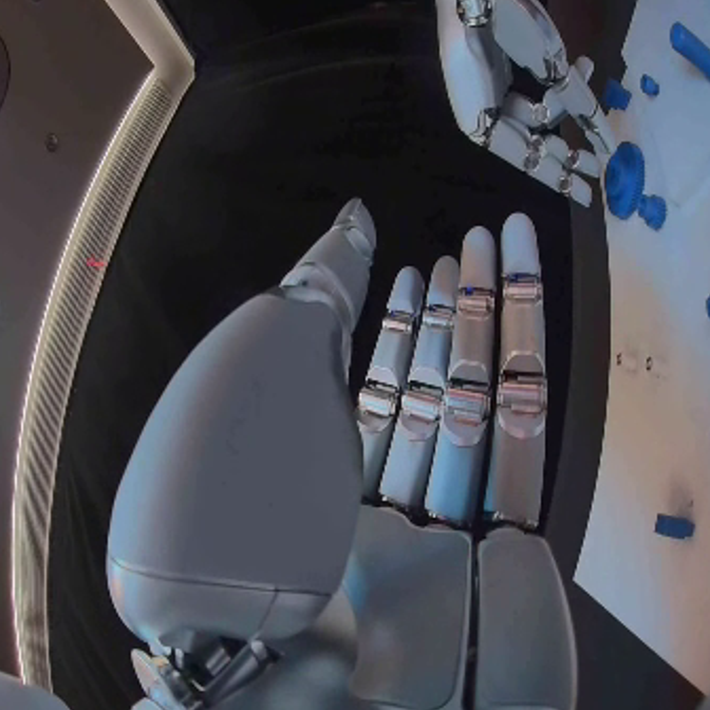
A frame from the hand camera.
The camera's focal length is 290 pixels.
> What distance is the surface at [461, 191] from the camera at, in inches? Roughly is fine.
22in.
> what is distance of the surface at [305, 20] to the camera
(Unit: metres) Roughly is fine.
0.83m.
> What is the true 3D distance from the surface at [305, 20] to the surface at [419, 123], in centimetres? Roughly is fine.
74cm.
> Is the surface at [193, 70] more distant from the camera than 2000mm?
No.
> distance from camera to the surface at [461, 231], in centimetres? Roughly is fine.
56cm.
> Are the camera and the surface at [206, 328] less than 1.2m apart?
Yes.
